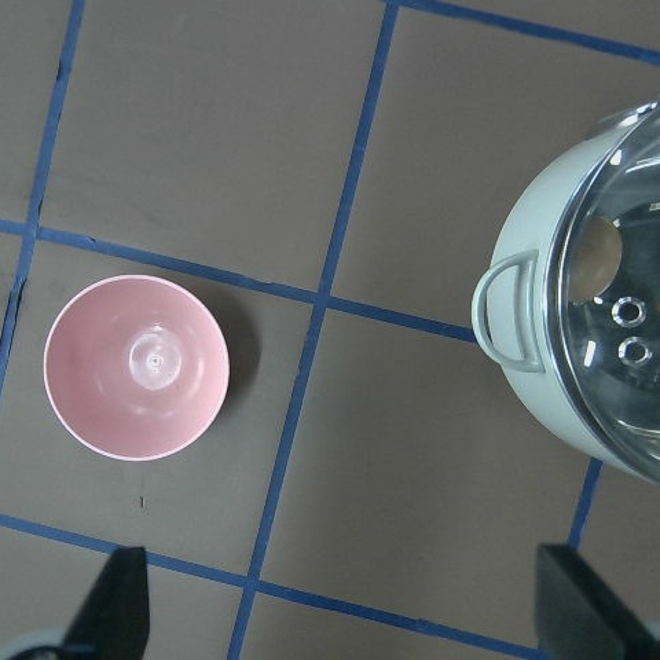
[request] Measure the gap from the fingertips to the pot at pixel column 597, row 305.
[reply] ~358 millimeters
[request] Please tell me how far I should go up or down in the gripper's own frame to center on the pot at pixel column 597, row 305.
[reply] 45 millimeters up
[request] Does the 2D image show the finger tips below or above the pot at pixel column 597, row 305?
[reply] below
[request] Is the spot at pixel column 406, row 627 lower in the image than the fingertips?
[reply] yes
